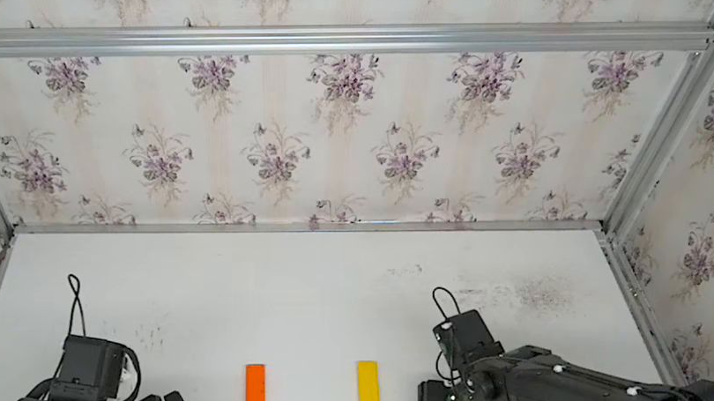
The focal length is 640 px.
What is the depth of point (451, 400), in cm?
83.7
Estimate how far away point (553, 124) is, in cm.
111.4
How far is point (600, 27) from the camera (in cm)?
97.4
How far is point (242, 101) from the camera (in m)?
1.076
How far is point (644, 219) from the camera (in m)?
1.209
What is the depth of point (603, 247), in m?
1.240
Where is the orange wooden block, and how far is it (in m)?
(256, 374), 1.013 m
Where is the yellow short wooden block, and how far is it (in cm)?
(369, 377), 101.1 cm
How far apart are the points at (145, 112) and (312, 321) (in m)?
0.453
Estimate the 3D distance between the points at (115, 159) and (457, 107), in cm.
60.2
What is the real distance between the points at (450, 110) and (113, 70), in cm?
56.1
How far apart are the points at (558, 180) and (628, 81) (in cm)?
21.4
